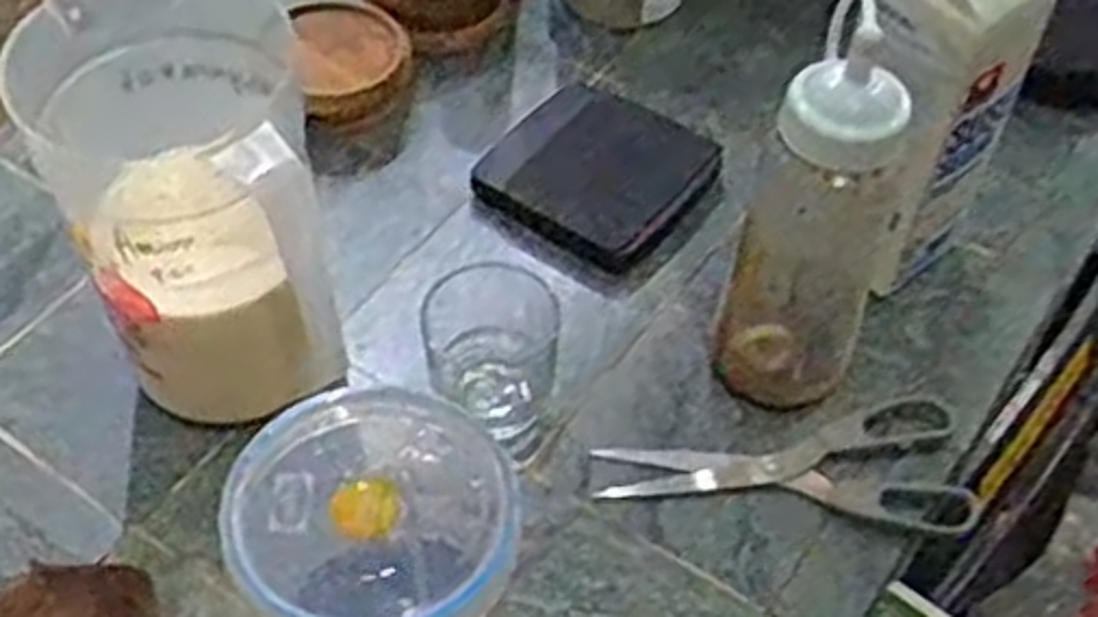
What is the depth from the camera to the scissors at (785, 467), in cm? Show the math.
Edge pixels: (590, 493), (973, 493)
Real span across the view ~ 20.4 cm
Span in the image = 973 - 590 = 383 px
Focal length ~ 1310 px
Depth = focal length * real span / span in the image = 1310 * 20.4 / 383 = 69.8 cm
